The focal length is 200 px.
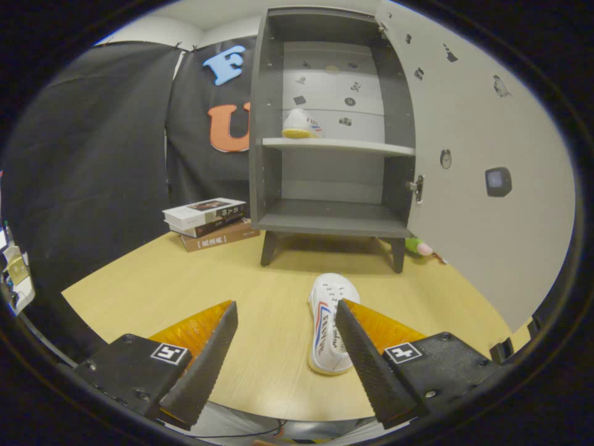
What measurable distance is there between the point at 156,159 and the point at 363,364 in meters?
1.155

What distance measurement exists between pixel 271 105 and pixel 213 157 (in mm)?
517

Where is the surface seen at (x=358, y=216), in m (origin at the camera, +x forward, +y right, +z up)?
(0.502, 0.160, 0.020)

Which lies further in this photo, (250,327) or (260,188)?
(260,188)

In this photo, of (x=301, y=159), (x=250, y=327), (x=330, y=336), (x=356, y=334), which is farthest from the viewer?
(x=301, y=159)

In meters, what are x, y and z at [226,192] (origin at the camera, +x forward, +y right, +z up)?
(0.887, -0.327, 0.163)

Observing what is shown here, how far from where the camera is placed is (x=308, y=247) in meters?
0.596

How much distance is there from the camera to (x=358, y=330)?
9.7 centimetres

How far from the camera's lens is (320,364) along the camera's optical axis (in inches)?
6.85

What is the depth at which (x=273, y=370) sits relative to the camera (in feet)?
0.640

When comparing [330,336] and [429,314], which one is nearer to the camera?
[330,336]

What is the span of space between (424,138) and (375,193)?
328 millimetres

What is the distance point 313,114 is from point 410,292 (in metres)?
0.656

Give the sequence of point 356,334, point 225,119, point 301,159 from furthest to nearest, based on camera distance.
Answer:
point 225,119 → point 301,159 → point 356,334

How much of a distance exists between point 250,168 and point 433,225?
383mm

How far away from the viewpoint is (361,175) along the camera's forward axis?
610 mm

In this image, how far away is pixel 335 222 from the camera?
46.4 centimetres

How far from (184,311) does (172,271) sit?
0.176m

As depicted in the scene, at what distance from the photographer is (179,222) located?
1.675 feet

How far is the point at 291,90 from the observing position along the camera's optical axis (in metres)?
0.550

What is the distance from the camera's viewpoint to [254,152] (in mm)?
385

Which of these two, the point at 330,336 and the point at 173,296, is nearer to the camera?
the point at 330,336

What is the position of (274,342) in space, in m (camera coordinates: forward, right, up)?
(0.252, -0.031, -0.211)
